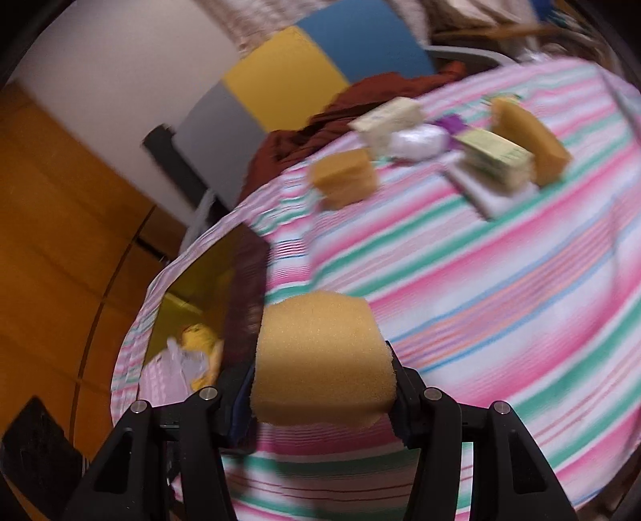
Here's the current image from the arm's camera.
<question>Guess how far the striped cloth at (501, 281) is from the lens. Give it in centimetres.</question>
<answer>14 cm.</answer>
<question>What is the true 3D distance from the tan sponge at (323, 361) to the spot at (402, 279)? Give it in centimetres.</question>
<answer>13 cm.</answer>
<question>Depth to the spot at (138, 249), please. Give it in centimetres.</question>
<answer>104 cm.</answer>
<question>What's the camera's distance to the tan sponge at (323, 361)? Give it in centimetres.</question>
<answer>9 cm.</answer>
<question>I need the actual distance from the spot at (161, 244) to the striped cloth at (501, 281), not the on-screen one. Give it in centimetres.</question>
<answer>148 cm.</answer>
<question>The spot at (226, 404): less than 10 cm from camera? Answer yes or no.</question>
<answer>Yes.</answer>
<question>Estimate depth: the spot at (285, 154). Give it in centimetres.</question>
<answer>59 cm.</answer>
